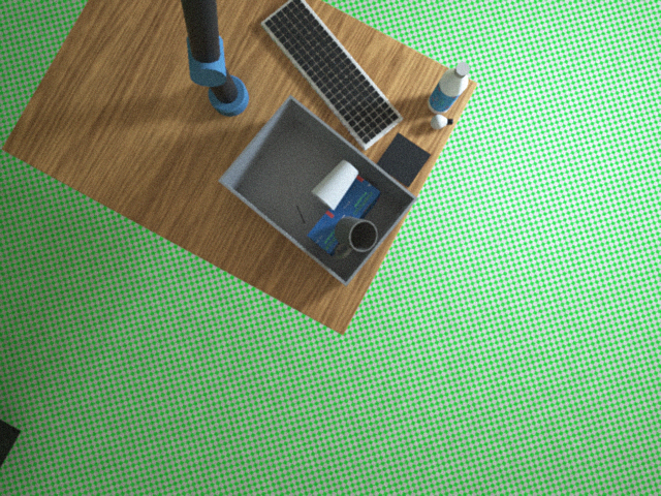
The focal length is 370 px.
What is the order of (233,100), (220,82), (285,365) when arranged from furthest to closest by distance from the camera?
(285,365), (233,100), (220,82)

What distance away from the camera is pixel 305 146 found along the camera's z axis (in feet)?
3.147

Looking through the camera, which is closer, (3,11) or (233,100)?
(233,100)

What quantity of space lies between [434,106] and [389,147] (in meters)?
0.150

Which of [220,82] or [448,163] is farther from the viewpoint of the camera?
[448,163]

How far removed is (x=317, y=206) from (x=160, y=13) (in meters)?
0.663

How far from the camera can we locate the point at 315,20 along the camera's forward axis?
0.957m

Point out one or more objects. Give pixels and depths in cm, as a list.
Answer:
- mug [358,237]: 88.4 cm
- keyboard [332,72]: 95.2 cm
- cup [336,184]: 83.5 cm
- tile [403,159]: 95.9 cm

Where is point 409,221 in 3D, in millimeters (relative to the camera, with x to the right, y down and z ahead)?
(410, -137, 1899)

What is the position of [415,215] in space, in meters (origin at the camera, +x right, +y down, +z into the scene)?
(0.443, -0.169, 1.901)

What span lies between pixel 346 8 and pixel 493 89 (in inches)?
34.86

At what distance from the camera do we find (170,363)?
186.7 cm

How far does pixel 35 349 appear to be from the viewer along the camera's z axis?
6.121 feet

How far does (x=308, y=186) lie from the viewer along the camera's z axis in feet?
3.134

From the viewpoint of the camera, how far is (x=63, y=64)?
967mm

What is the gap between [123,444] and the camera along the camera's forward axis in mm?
1851

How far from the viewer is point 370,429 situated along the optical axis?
1860 mm

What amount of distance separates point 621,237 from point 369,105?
1.732m
